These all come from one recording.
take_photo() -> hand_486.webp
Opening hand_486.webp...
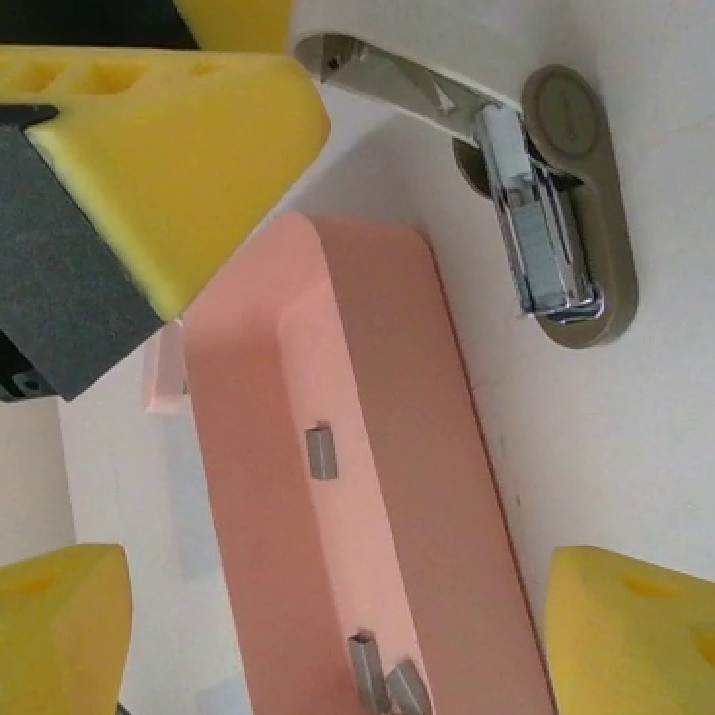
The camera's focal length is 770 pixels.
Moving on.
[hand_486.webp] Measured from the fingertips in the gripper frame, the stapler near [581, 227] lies six centimetres to the right, one centimetre up and ten centimetres forward.
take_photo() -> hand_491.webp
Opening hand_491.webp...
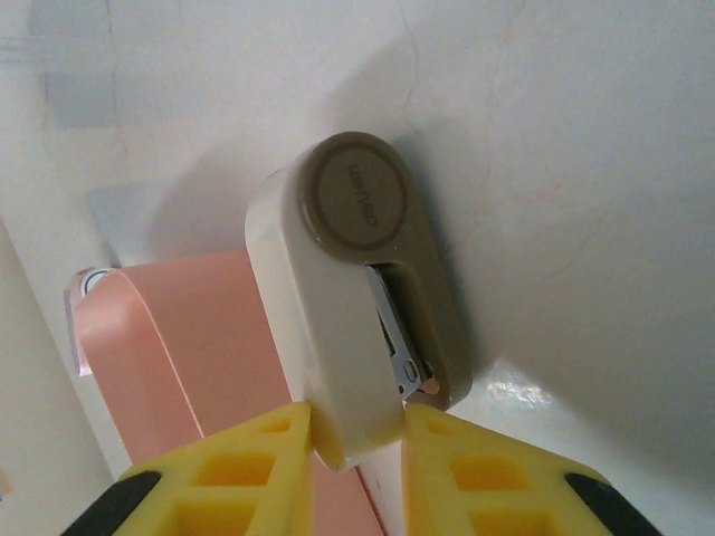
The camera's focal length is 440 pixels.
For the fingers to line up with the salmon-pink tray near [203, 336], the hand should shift four centimetres to the left.
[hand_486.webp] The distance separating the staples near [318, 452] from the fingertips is twenty-one centimetres.
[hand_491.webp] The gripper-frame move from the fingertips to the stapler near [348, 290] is zero centimetres to the left, three centimetres up and zero centimetres forward.
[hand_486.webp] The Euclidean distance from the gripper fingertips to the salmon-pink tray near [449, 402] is fourteen centimetres.
